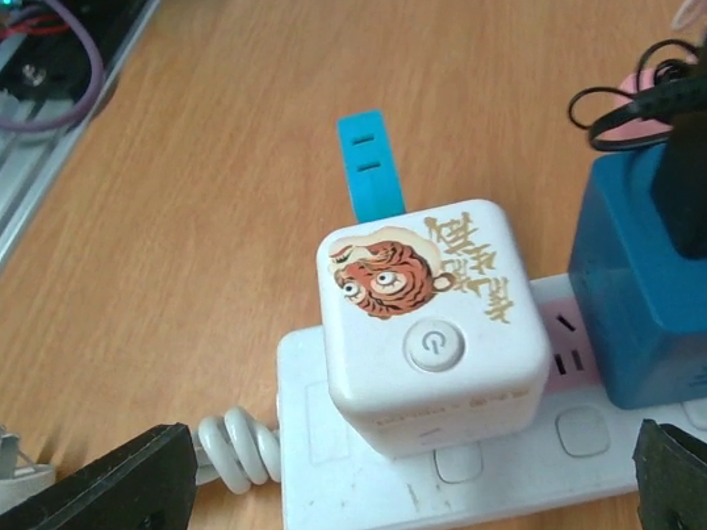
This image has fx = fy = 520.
(1) answer left or right: which way must the long white plastic power strip at (518, 479) move to be horizontally centred in the image?
Solution: Left
(2) If the robot picked up the blue cube adapter at (676, 314), would it need to carry it left or right to reach the long white plastic power strip at (518, 479)?
Solution: Left
(3) Getting the tiger cartoon at (388, 279) to the long white plastic power strip at (518, 479) means moving it which way on screen, right or left?
Solution: Right
(4) Should the gripper move down or up in the image to stay away from the long white plastic power strip at (518, 479)?
Solution: Up
(5) Where is the long white plastic power strip at (518, 479) vertically in the frame compared to the tiger cartoon at (388, 279), up or down?
Solution: Down
